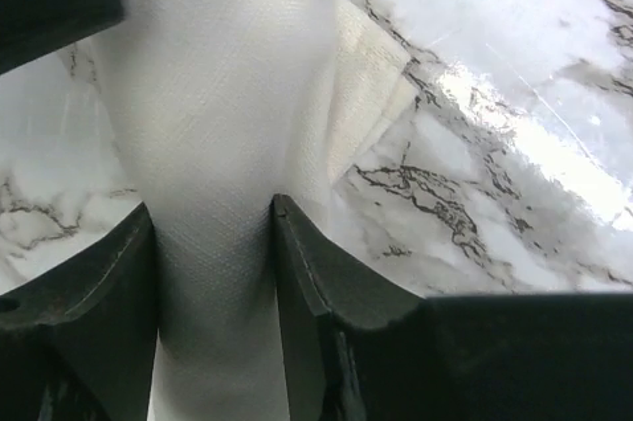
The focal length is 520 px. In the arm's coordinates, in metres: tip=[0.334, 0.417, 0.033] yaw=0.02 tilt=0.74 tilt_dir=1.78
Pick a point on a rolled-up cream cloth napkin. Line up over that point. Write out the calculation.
Rolled-up cream cloth napkin: pixel (246, 82)
Going straight down, the gripper lands at: (219, 207)
Error right in the image ≈ 0.011 m
Error up in the image ≈ 0.037 m
Image right, in the arm's axes = (cos(yaw), sin(yaw)) = (cos(0.02), sin(0.02)) = (1.000, 0.020)
Image up, in the arm's axes = (-sin(yaw), cos(yaw)) = (-0.020, 1.000)
Move = error right * image right + error up * image up = 0.011 * (1.000, 0.020) + 0.037 * (-0.020, 1.000) = (0.010, 0.037) m
Goal = tip + move = (0.334, 0.417) + (0.010, 0.037) = (0.344, 0.454) m
Length of the move = sqrt(0.010^2 + 0.037^2) = 0.038 m
Lined up to begin with (within 0.02 m)? 0.038 >= 0.02, so no
